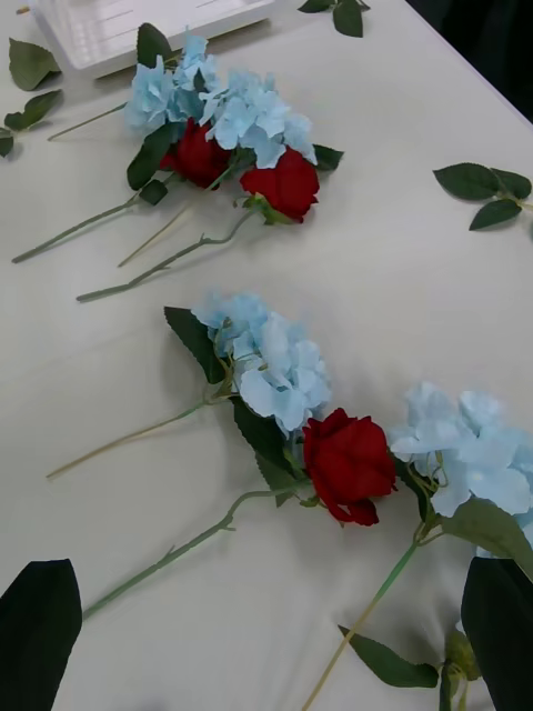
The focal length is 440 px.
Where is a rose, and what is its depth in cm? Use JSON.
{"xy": [347, 463], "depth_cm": 32.3}
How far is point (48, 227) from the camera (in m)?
0.574
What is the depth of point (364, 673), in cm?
32.5
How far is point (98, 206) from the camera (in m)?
0.575
